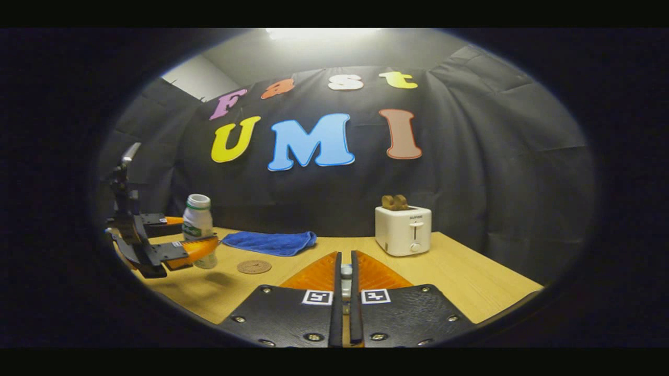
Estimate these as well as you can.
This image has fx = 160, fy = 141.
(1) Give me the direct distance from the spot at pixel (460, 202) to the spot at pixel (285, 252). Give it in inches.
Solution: 29.0 in
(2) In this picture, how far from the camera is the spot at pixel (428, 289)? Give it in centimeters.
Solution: 6.0 cm
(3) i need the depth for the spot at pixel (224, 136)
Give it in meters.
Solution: 0.683 m
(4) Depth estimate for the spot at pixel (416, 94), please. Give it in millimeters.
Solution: 522 mm
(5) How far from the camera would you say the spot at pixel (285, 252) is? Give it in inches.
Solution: 19.0 in
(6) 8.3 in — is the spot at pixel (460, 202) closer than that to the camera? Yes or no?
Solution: No
